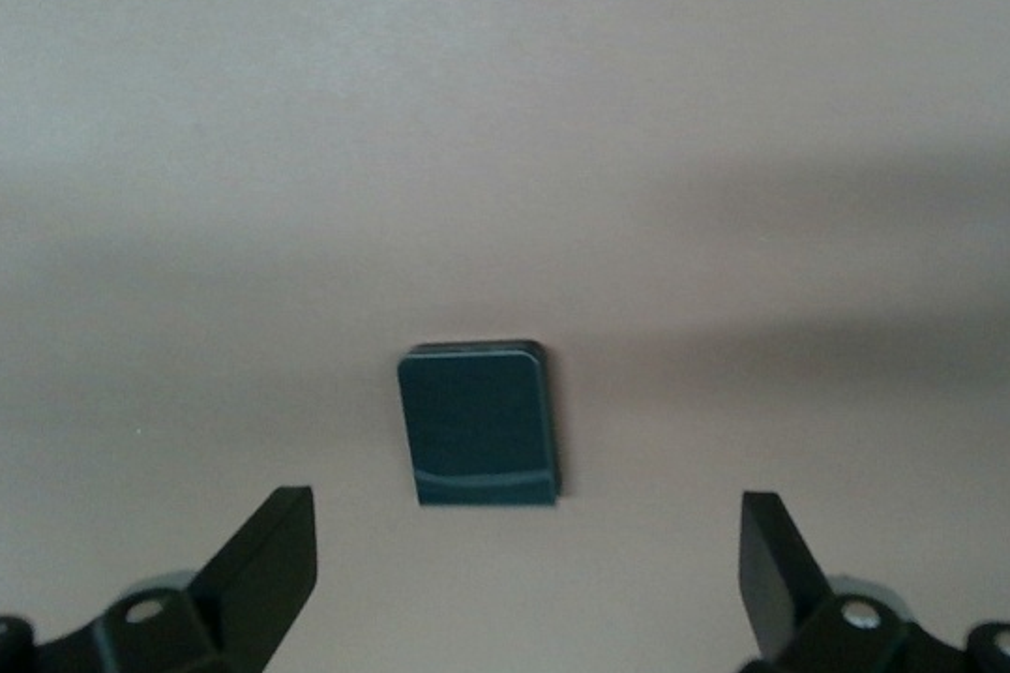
Ignore everything else; how wide is the phone? Around 7.5 centimetres across.
